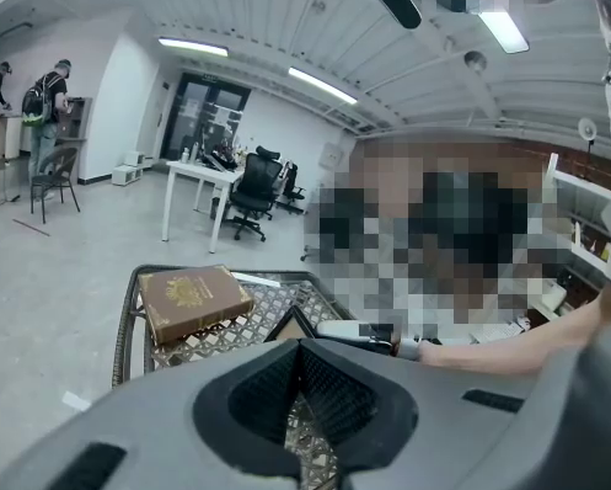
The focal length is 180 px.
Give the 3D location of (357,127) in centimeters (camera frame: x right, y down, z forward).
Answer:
(135.5, -302.6, 426.3)

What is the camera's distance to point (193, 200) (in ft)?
9.20

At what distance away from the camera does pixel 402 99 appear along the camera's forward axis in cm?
246.4

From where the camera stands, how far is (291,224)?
368.2cm

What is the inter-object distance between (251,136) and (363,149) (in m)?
2.79

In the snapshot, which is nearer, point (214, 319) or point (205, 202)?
point (214, 319)

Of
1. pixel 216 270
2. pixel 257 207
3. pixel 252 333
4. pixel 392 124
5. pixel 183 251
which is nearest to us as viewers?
pixel 252 333

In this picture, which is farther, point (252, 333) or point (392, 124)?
point (392, 124)

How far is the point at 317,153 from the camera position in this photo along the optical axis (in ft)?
15.37

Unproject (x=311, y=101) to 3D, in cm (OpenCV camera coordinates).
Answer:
(18.5, -343.9, 381.2)

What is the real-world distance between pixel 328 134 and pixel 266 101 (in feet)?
6.02

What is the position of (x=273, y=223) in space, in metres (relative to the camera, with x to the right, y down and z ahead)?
(-0.579, -0.394, 3.310)

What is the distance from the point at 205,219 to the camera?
231.6 cm

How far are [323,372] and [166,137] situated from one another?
18.719 feet

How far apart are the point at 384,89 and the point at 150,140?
4.84 metres

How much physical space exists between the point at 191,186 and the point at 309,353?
435.5 centimetres

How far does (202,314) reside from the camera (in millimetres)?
311

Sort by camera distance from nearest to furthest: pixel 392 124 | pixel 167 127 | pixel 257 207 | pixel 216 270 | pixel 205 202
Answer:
1. pixel 216 270
2. pixel 257 207
3. pixel 205 202
4. pixel 392 124
5. pixel 167 127

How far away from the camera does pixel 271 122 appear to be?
414.0 centimetres

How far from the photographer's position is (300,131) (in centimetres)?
437.8

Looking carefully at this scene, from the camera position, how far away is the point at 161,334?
0.805 ft

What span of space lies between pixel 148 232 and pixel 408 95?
4020 millimetres

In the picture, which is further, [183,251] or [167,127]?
[167,127]
